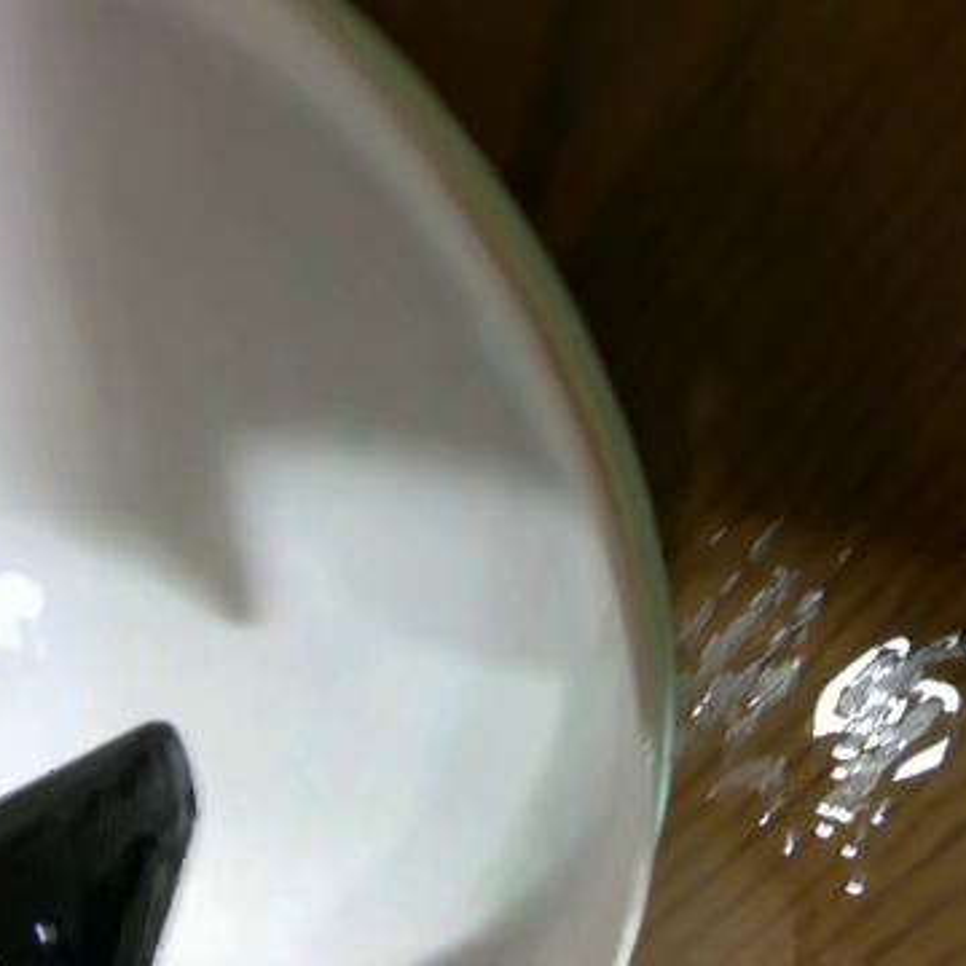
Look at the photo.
The forward offset of the plates at (156, 403) from the gripper's fingertips along the gripper's axis is 42 millimetres.
The in-plane displacement between the gripper axis and the plates at (156, 403) amounts to 63 millimetres left and 30 millimetres up.
